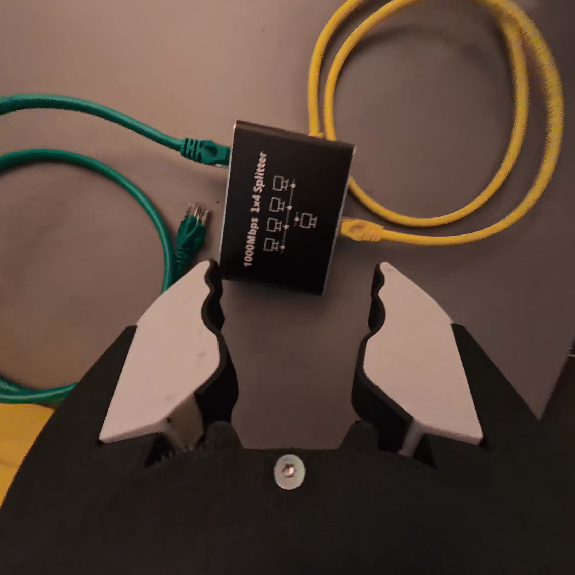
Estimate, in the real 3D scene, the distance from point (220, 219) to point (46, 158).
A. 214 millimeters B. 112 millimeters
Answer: B.
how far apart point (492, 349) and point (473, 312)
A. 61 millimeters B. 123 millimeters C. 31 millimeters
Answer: C.
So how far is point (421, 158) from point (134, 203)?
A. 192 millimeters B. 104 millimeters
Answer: A.
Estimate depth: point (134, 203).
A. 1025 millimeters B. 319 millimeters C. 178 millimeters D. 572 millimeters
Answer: C.
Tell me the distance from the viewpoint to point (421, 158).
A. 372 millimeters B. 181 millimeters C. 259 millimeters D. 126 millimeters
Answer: B.
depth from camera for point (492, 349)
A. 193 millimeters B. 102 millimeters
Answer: A.
